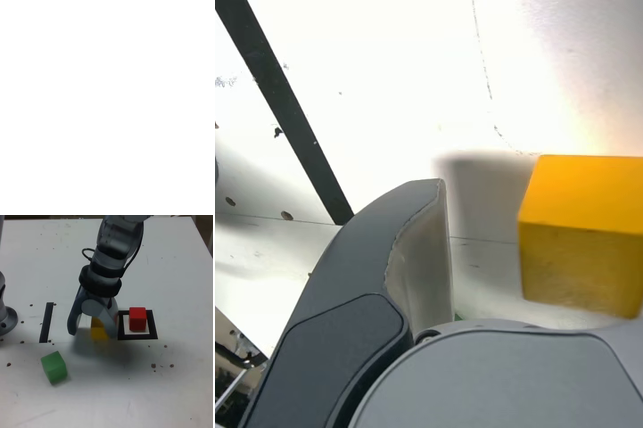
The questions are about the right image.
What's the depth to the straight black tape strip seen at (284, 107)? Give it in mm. 171 mm.
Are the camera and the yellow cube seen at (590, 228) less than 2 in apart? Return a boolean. False
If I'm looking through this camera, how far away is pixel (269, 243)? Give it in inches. 10.7 in.
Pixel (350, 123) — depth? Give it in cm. 16.1 cm.
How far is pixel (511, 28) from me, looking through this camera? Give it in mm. 109 mm.
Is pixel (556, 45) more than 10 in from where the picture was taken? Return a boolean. False
